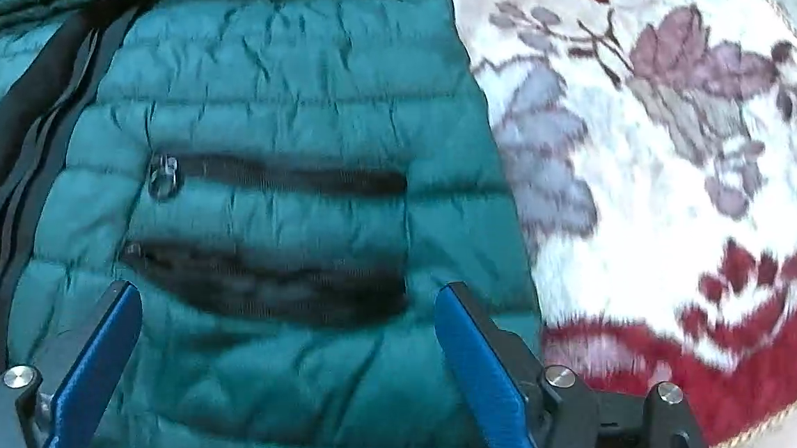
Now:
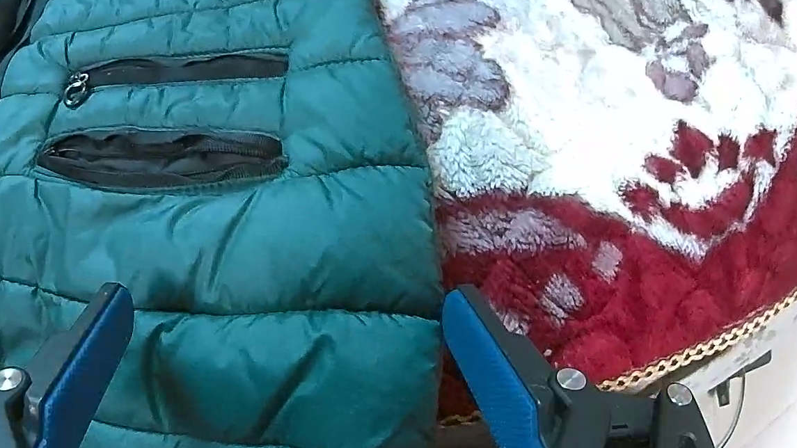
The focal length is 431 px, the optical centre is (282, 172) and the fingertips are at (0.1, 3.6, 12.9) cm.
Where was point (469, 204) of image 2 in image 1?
[556, 332]
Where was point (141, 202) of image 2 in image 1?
[256, 334]
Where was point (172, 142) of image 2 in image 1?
[291, 272]
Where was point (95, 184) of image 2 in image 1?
[197, 302]
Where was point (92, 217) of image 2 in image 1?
[199, 342]
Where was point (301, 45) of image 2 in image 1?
[422, 166]
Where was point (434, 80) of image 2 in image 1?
[532, 201]
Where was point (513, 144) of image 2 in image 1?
[596, 271]
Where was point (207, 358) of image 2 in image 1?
out of view
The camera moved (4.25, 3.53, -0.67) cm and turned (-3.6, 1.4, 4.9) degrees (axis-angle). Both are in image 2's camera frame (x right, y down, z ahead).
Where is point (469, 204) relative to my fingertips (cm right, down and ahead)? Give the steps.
Match in image 1: (556, 332)
Lens distortion: too large to triangulate
Estimated depth ≈ 15.7 cm
Right of the camera ≈ 7.3 cm
Down from the camera ≈ 1.2 cm
From the fingertips = (right, down, depth) - fingertips = (7.3, 1.2, 15.7) - (0.1, 3.6, 12.9) = (7.2, -2.4, 2.8) cm
Between the fingers? no
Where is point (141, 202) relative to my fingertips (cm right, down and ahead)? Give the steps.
Match in image 1: (256, 334)
Lens distortion: small
Corrected for the turn = (256, 334) rotated by (3.6, -1.4, -4.9) degrees = (259, 306)
Shift in x = 259 - 141 = 118 px
Pixels from centre = 259 - 282 = -23 px
Depth = (focal length * move right - pixels from centre * move ahead) / shift = (431 * 4.25 - (-23) * (-0.67)) / 118 = (1831.75 - 15.41) / 118 = 1816.34 / 118 = 15.4 cm
Right of the camera ≈ -5.2 cm
Down from the camera ≈ 1.1 cm
From the fingertips = (right, down, depth) - fingertips = (-5.2, 1.1, 15.4) - (0.1, 3.6, 12.9) = (-5.3, -2.5, 2.5) cm
Between the fingers? no
